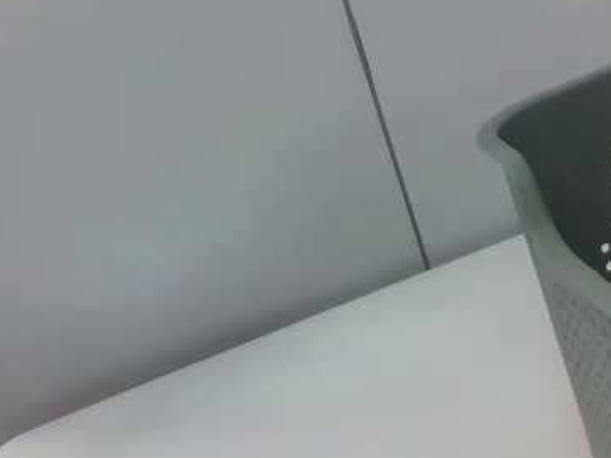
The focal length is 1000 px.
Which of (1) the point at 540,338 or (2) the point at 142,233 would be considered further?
(2) the point at 142,233

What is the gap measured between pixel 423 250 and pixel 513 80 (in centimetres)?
15.2

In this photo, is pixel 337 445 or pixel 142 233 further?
pixel 142 233

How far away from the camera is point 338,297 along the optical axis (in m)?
0.827

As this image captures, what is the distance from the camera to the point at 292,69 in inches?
29.67

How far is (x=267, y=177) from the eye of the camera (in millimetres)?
781

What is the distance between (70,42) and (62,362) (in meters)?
0.257

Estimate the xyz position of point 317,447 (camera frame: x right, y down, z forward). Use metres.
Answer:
(0.007, 0.135, 0.634)

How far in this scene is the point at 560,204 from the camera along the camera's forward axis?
51.3 centimetres

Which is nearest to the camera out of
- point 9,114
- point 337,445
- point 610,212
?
point 610,212

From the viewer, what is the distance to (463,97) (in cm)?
78.7

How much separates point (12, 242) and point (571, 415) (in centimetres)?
42.4

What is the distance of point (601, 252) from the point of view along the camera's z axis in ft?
1.730

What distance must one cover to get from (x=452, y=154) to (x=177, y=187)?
0.218 m

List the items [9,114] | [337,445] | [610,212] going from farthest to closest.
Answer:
[9,114]
[337,445]
[610,212]

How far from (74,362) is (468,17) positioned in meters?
0.409

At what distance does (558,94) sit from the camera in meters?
0.496

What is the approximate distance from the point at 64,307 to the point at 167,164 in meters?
0.142

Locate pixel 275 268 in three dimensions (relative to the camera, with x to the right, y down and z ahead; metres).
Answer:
(-0.024, 0.032, 0.809)

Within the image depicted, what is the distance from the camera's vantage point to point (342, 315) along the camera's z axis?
78.9 centimetres

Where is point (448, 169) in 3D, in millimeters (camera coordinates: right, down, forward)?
(113, -48, 805)

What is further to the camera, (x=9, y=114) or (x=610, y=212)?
(x=9, y=114)

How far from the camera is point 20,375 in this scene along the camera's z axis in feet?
2.623
